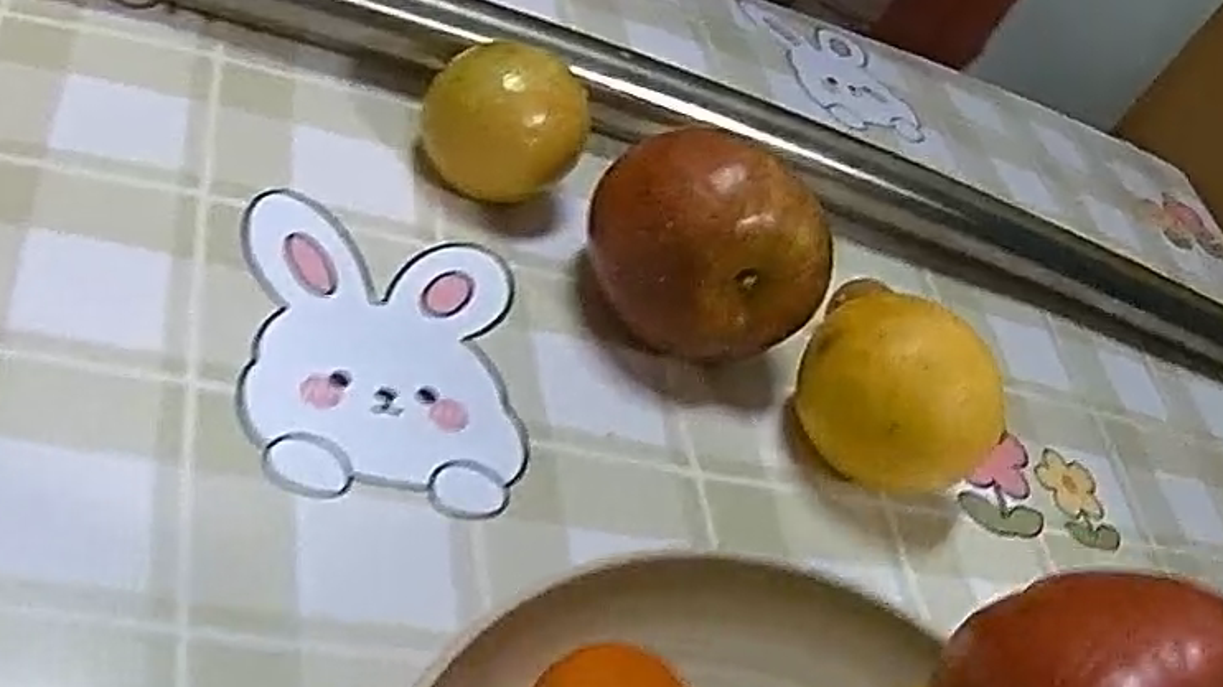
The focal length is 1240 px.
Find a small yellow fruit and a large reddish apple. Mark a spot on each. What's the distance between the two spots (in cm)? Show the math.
Small yellow fruit: at (501, 122), depth ≈ 30.8 cm
Large reddish apple: at (712, 256), depth ≈ 29.1 cm
Difference in the image plane ≈ 6.4 cm
Depth difference = 30.8 - 29.1 = 1.7 cm
Straight-line distance = √(difference in the image plane² + depth difference²) = √(6.4² + 1.7²) = 6.6 cm
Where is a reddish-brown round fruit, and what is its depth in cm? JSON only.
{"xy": [1152, 643], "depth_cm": 18.2}
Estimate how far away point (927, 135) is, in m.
0.497
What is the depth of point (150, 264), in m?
0.262
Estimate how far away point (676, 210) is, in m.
0.289
